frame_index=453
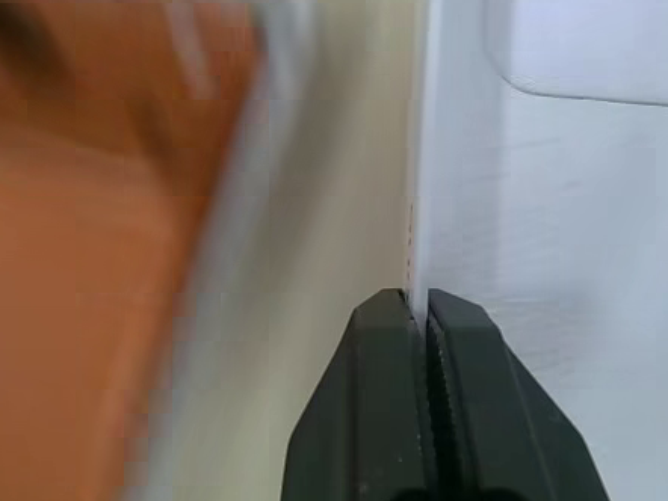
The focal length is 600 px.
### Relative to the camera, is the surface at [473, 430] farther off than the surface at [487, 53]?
No

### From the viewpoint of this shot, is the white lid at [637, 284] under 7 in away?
Yes

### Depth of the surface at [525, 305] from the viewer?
Close to 4.2 in.

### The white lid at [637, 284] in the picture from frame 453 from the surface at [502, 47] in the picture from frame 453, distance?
Around 2.0 in.

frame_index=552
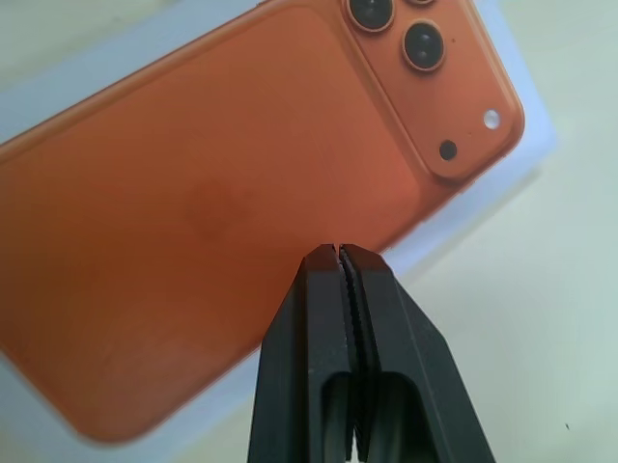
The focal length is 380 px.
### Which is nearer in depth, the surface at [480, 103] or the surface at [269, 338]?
Closer: the surface at [269, 338]

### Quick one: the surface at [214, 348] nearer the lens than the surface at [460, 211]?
Yes

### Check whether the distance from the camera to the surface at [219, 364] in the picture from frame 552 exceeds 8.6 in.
No

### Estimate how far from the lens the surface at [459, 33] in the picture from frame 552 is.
About 4.9 in from the camera.

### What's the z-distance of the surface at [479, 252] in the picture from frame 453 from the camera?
The camera is 4.3 in from the surface at [479, 252] in the picture from frame 453.

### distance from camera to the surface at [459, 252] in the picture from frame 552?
5.2 in from the camera.

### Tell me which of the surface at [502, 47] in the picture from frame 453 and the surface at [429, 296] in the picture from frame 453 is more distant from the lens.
That would be the surface at [502, 47] in the picture from frame 453.

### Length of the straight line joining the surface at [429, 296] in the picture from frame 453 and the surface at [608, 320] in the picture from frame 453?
1.7 in

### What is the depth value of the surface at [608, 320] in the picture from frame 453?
Approximately 4.3 in.

